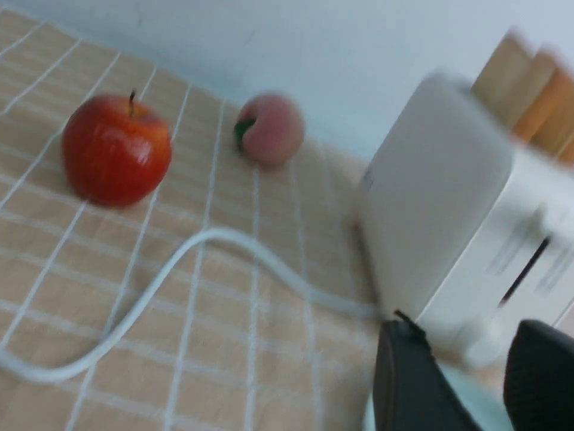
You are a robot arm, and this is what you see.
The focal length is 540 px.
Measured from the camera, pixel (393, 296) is 44.6 cm away.
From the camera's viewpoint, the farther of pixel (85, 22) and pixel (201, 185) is pixel (85, 22).
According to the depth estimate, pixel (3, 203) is 36.4 cm from the camera.
